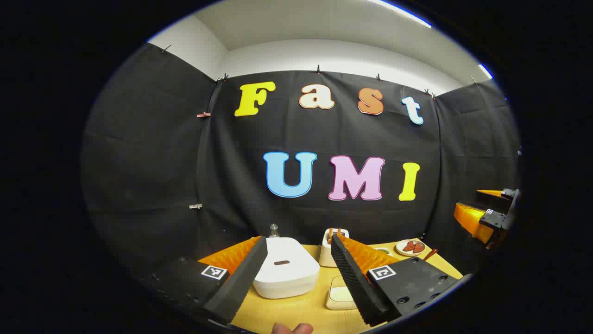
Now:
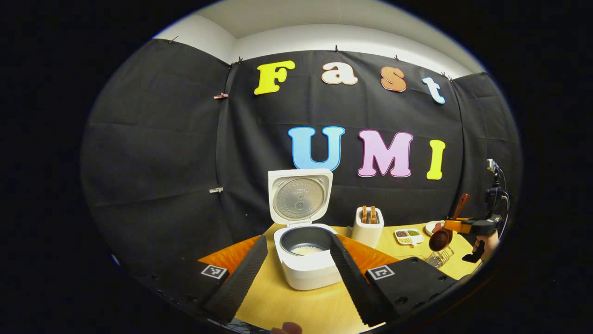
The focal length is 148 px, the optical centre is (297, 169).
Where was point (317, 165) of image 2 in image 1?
[289, 189]
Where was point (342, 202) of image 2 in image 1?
[312, 224]
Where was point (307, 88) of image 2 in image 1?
[285, 111]
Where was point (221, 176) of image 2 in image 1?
[201, 193]
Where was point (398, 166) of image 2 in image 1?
[368, 190]
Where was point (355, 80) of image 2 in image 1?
[331, 103]
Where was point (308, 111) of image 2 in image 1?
[284, 135]
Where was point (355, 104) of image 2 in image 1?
[329, 129]
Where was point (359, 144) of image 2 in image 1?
[330, 169]
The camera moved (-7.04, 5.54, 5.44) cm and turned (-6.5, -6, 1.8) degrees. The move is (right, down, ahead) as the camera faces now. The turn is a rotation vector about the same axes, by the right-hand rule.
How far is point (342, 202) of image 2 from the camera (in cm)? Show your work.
In image 1: (312, 224)
Lens distortion: too large to triangulate
Depth ≈ 85.5 cm
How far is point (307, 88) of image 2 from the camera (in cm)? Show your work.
In image 1: (285, 111)
Lens distortion: too large to triangulate
Depth ≈ 82.9 cm
